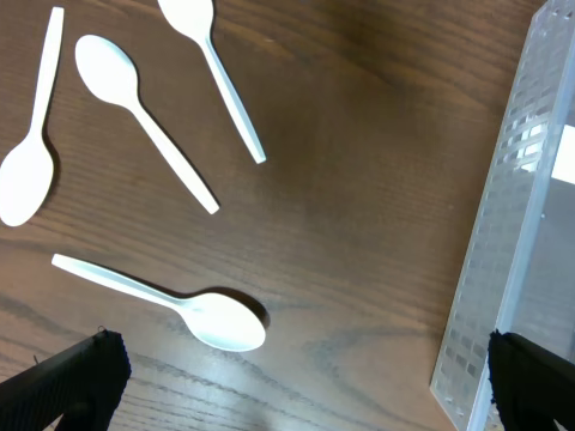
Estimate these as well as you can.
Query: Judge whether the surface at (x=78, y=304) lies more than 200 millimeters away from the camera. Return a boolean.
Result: True
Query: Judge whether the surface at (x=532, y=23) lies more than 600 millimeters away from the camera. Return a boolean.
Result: False
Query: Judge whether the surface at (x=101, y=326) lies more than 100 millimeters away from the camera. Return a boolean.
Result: True
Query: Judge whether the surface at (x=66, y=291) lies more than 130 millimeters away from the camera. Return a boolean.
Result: True
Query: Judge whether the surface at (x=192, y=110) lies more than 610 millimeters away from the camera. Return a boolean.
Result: False
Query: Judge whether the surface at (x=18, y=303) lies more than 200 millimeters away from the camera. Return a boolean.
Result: True
